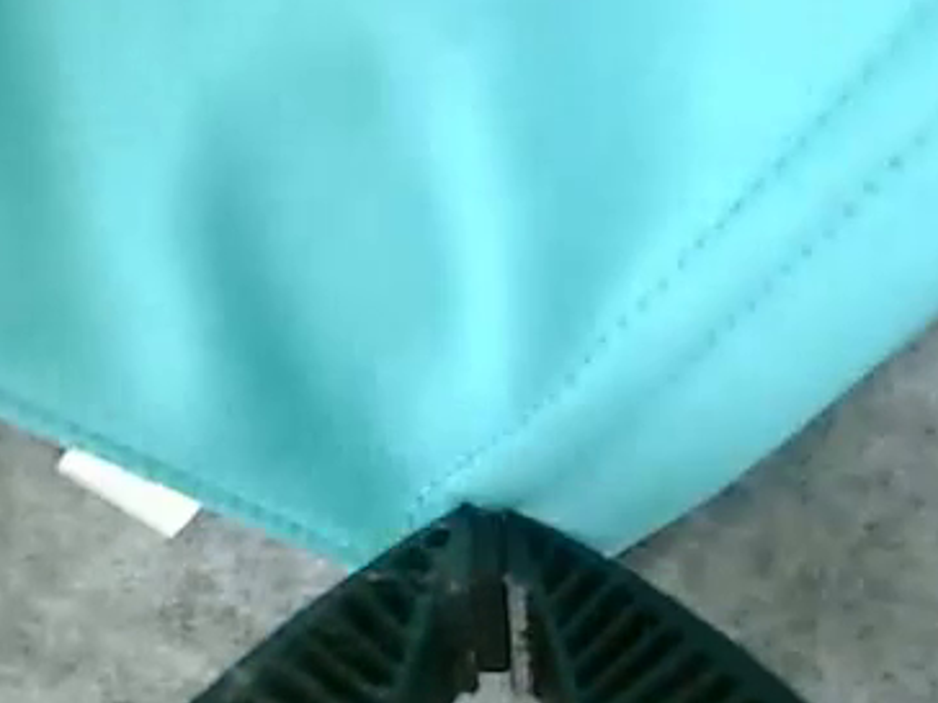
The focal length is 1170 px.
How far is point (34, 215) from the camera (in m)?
0.12
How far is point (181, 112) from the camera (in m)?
0.11
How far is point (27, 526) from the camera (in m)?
0.13
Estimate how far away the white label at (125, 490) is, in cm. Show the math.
Physical size ≈ 1.5 cm
Opposite edges: (61, 459), (190, 523)
Apparent size = √((190 − 61)² + (523 − 459)²) = 144 px
Distance from the camera = focal length × physical size ÷ apparent size = 1170 × 1.5 ÷ 144 = 12.2 cm
